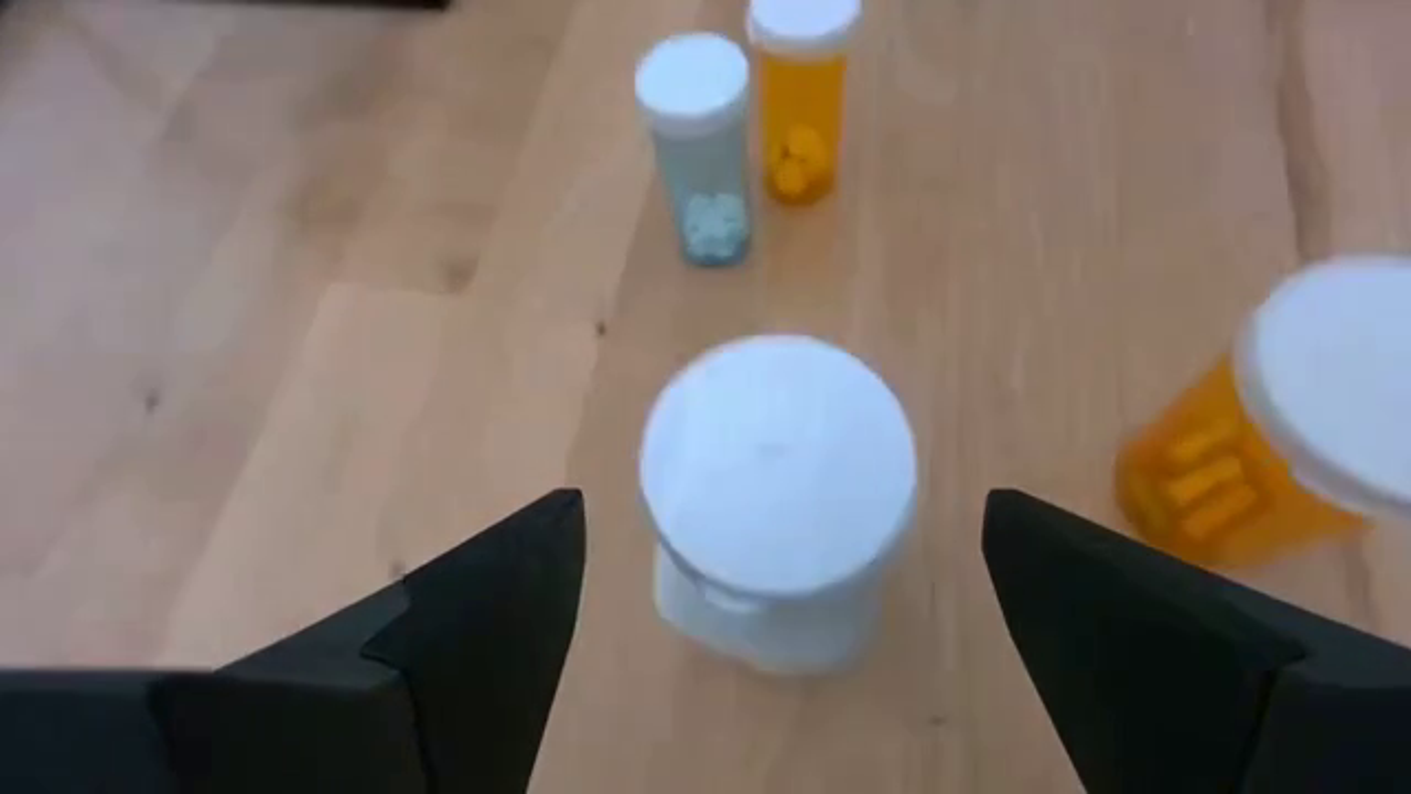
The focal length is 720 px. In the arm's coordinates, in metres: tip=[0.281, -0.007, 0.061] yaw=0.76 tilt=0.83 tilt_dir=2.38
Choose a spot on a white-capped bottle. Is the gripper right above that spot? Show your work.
White-capped bottle: at (777, 497)
Spot straight below the gripper: (776, 529)
Error right in the picture: about -0.001 m
Error up in the picture: about -0.001 m
Picture right, in the arm's axes = (cos(yaw), sin(yaw)) = (cos(0.76), sin(0.76)) = (0.725, 0.689)
Picture up, in the arm's axes = (-sin(yaw), cos(yaw)) = (-0.689, 0.725)
Move = error right * picture right + error up * picture up = -0.001 * (0.725, 0.689) + (-0.001) * (-0.689, 0.725) = (0.000, -0.001) m
Goal = tip + move = (0.281, -0.007) + (0.000, -0.001) = (0.281, -0.008) m
Length of the move = sqrt(0.000^2 + (-0.001)^2) = 0.001 m
Lined up (within 0.02 m)? 0.001 < 0.02, so yes
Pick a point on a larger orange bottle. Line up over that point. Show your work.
Larger orange bottle: at (1257, 451)
Spot straight below the gripper: (776, 529)
Error right in the picture: about 0.084 m
Error up in the picture: about 0.016 m
Picture right, in the arm's axes = (cos(yaw), sin(yaw)) = (cos(0.76), sin(0.76)) = (0.725, 0.689)
Picture up, in the arm's axes = (-sin(yaw), cos(yaw)) = (-0.689, 0.725)
Move = error right * picture right + error up * picture up = 0.084 * (0.725, 0.689) + 0.016 * (-0.689, 0.725) = (0.050, 0.069) m
Goal = tip + move = (0.281, -0.007) + (0.050, 0.069) = (0.331, 0.062) m
Length of the move = sqrt(0.050^2 + 0.069^2) = 0.085 m
Already lined up (within 0.02 m)? 0.085 >= 0.02, so no
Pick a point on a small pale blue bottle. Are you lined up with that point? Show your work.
Small pale blue bottle: at (695, 144)
Spot straight below the gripper: (776, 529)
Error right in the picture: about -0.014 m
Error up in the picture: about 0.095 m
Picture right, in the arm's axes = (cos(yaw), sin(yaw)) = (cos(0.76), sin(0.76)) = (0.725, 0.689)
Picture up, in the arm's axes = (-sin(yaw), cos(yaw)) = (-0.689, 0.725)
Move = error right * picture right + error up * picture up = -0.014 * (0.725, 0.689) + 0.095 * (-0.689, 0.725) = (-0.076, 0.059) m
Goal = tip + move = (0.281, -0.007) + (-0.076, 0.059) = (0.205, 0.052) m
Length of the move = sqrt((-0.076)^2 + 0.059^2) = 0.096 m
Lined up (within 0.02 m)? 0.096 >= 0.02, so no
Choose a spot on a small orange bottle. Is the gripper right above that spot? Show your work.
Small orange bottle: at (803, 89)
Spot straight below the gripper: (776, 529)
Error right in the picture: about 0.012 m
Error up in the picture: about 0.117 m
Picture right, in the arm's axes = (cos(yaw), sin(yaw)) = (cos(0.76), sin(0.76)) = (0.725, 0.689)
Picture up, in the arm's axes = (-sin(yaw), cos(yaw)) = (-0.689, 0.725)
Move = error right * picture right + error up * picture up = 0.012 * (0.725, 0.689) + 0.117 * (-0.689, 0.725) = (-0.072, 0.093) m
Goal = tip + move = (0.281, -0.007) + (-0.072, 0.093) = (0.209, 0.086) m
Length of the move = sqrt((-0.072)^2 + 0.093^2) = 0.118 m
Lined up (within 0.02 m)? 0.118 >= 0.02, so no
